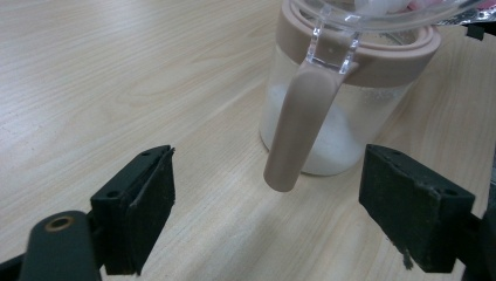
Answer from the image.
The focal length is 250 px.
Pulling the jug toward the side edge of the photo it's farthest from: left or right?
left
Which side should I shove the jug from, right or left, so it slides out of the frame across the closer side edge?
left
